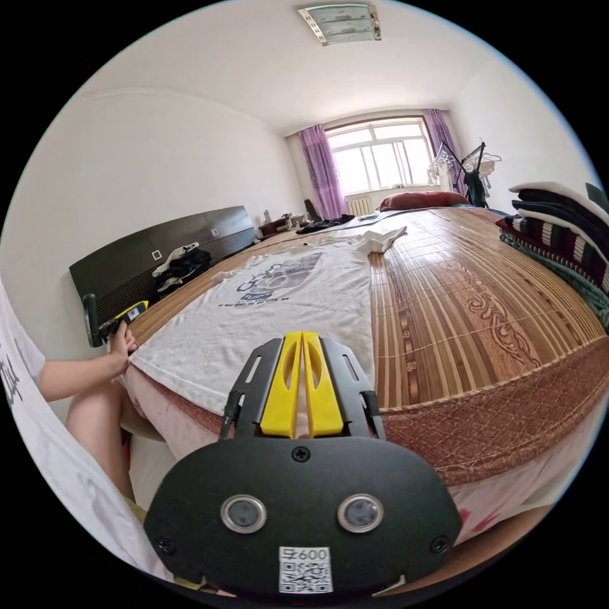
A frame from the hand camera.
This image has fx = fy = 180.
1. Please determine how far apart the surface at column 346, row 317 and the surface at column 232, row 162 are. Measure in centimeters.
317.5 centimeters
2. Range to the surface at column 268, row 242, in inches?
63.6 inches
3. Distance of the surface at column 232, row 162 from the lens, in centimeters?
204.8 centimeters
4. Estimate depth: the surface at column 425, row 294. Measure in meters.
0.221 meters
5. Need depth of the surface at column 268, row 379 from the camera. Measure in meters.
0.079 meters
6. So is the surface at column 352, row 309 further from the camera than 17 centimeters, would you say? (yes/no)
yes
